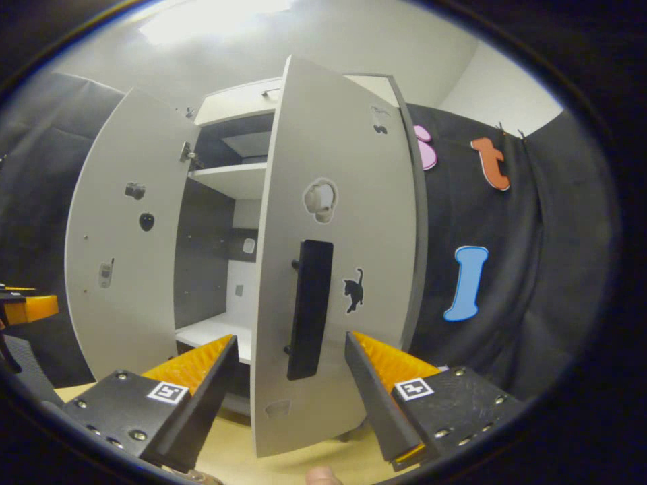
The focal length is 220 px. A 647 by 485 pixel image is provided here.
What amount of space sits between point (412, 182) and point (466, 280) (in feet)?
1.842

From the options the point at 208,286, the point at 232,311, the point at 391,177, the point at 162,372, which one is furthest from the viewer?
the point at 232,311

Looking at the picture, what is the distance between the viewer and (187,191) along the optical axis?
1.401 feet

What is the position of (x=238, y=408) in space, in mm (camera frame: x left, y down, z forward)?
(177, 445, 332)

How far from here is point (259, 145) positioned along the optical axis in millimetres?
581

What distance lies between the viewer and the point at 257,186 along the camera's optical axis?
0.525 meters

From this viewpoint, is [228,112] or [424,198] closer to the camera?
[424,198]

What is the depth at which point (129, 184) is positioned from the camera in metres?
0.247

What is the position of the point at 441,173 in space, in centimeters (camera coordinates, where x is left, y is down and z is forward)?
(-43.9, -28.0, 66.5)

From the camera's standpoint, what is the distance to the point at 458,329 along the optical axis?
65.7 cm

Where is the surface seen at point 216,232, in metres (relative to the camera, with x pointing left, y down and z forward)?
(0.311, -0.037, 0.577)

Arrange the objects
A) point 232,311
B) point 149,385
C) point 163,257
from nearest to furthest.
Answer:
point 149,385
point 163,257
point 232,311

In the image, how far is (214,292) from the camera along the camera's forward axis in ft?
1.896

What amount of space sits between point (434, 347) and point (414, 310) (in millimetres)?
584

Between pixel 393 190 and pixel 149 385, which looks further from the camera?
pixel 393 190

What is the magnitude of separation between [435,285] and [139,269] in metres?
0.843

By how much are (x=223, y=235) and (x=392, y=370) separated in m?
0.635

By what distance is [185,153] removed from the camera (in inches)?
14.91

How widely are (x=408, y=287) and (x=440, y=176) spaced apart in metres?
0.575

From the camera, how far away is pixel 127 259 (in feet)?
0.850

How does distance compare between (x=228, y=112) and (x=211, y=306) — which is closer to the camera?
(x=228, y=112)

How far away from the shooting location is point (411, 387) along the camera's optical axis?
69mm

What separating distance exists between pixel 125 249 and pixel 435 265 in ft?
2.779
